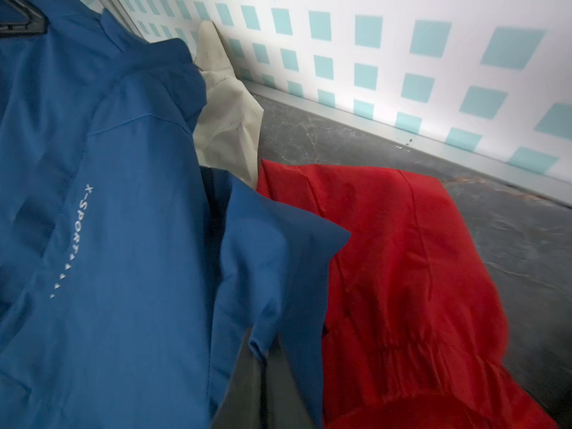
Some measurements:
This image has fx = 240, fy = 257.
(1) Is my end effector aligned on the beige garment at pixel (227, 128) inside 3.3 cm? Answer yes or no.
Solution: no
(2) Is my end effector aligned on the red garment at pixel (415, 338) inside 5 cm? Answer yes or no.
Solution: no
(3) Is my end effector aligned on the blue jacket inside 5 cm? Answer yes or no.
Solution: no
(4) Suppose you drive the end effector forward by 4.2 cm. Would you still come up short of the blue jacket? Answer yes or no.
Solution: yes
(5) How far must the jaws travel forward to reach the level of the beige garment at pixel (227, 128)? (in centimeters)
Solution: 26.6 cm
